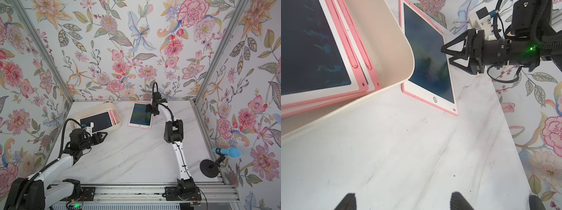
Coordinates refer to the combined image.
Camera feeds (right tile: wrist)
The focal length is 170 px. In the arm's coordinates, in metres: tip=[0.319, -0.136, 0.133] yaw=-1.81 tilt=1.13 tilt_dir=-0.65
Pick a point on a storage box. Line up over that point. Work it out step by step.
Storage box: at (391, 32)
Spot straight below the gripper: (329, 205)
Gap right in the image ≈ 0.022 m
Gap up in the image ≈ 0.214 m
Image right, in the arm's axes = (cos(yaw), sin(yaw)) = (cos(-1.81), sin(-1.81)) = (-0.237, -0.972)
Image up, in the arm's axes = (-sin(yaw), cos(yaw)) = (0.972, -0.237)
Move = gap right * image right + gap up * image up = 0.022 * (-0.237, -0.972) + 0.214 * (0.972, -0.237) = (0.203, -0.072) m
New position = tip + move = (0.319, -0.136) + (0.203, -0.072) = (0.522, -0.208) m
Length of the move = sqrt(0.203^2 + (-0.072)^2) = 0.215 m
Lined up before moving (within 0.02 m)? 0.215 >= 0.02, so no
